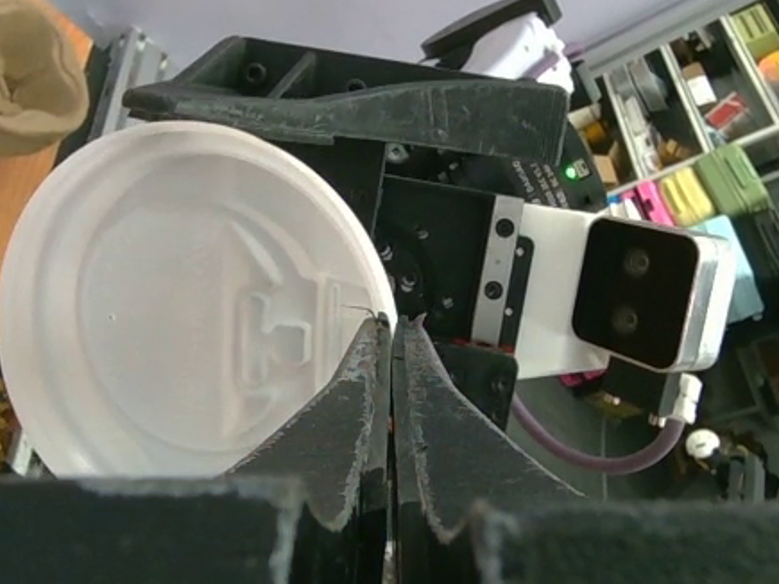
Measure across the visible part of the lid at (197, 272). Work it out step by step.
Real size ≈ 7.7 cm
Edge pixels: (22, 422), (314, 172)
Apparent size = √((314 - 22)² + (422 - 172)²) = 384 px
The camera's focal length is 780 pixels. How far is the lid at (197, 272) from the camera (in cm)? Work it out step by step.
Distance = focal length · real size / apparent size = 780 · 7.7 / 384 = 15.6 cm
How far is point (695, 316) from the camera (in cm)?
22.7
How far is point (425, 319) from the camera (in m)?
0.251
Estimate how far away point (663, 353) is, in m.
0.230
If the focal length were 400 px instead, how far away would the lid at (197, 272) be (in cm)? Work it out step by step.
Distance = focal length · real size / apparent size = 400 · 7.7 / 384 = 8.0 cm
